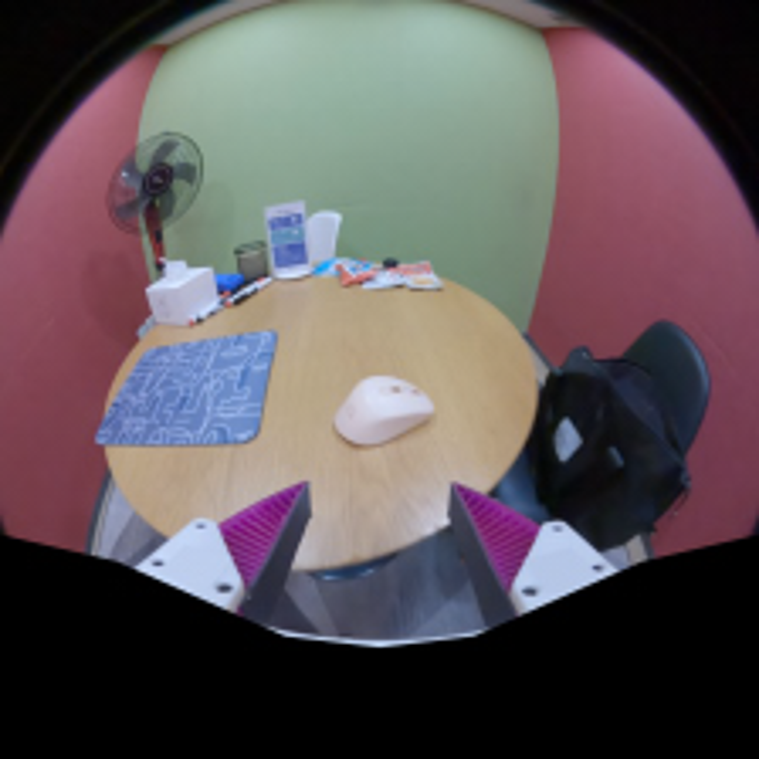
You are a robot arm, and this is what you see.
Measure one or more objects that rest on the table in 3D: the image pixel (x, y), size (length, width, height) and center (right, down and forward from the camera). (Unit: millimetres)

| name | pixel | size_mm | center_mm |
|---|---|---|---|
| white computer mouse | [377, 411] | [103, 52, 48] | [4, 37, 328] |

